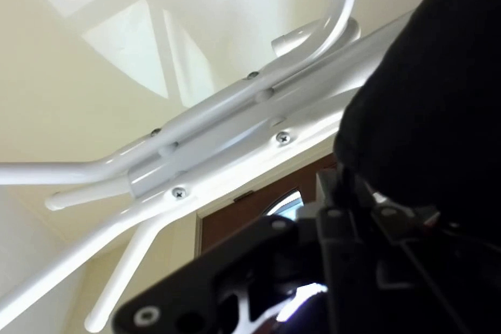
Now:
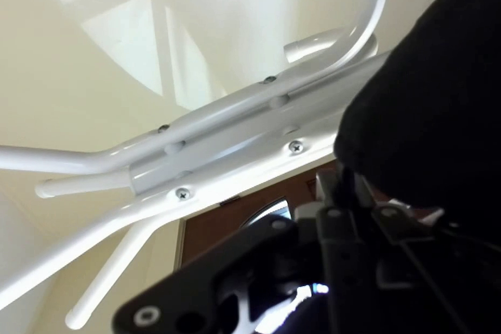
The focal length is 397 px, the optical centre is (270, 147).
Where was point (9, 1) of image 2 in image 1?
[11, 20]
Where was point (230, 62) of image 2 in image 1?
[231, 59]
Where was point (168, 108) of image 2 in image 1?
[172, 108]
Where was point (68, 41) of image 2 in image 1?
[71, 53]
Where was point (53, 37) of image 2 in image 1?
[57, 51]
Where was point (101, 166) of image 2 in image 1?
[101, 173]
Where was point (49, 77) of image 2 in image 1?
[56, 90]
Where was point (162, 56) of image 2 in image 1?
[164, 59]
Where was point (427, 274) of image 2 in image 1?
on the gripper
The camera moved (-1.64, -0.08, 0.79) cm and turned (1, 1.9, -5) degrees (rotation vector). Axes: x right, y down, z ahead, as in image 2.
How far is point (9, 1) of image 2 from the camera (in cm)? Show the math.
Match in image 1: (11, 20)
Lens distortion: small
Without the rotation = (11, 20) rotated by (-1, -1.9, 5) degrees = (6, 2)
Parallax in x = 6 - 9 = -3 px, too small to triangulate
Depth ~ 134.3 cm
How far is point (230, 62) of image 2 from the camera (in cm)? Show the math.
Match in image 1: (231, 59)
Lens distortion: small
Without the rotation = (231, 59) rotated by (-1, -1.9, 5) degrees = (225, 62)
Parallax in x = 225 - 230 = -5 px, too small to triangulate
Depth ~ 160.8 cm
